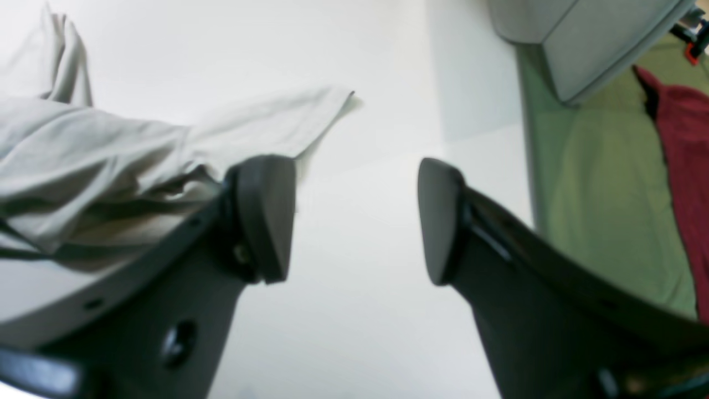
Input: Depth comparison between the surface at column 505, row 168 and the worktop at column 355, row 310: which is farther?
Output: surface at column 505, row 168
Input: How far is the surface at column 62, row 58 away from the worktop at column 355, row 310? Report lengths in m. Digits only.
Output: 0.380
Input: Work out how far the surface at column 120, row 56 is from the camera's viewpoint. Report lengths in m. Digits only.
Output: 0.311
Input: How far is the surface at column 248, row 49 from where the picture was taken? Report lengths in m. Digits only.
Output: 0.342
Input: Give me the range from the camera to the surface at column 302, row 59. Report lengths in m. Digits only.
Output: 0.350
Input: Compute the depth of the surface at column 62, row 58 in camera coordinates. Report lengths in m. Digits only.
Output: 0.300
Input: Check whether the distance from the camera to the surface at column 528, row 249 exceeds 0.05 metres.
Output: yes
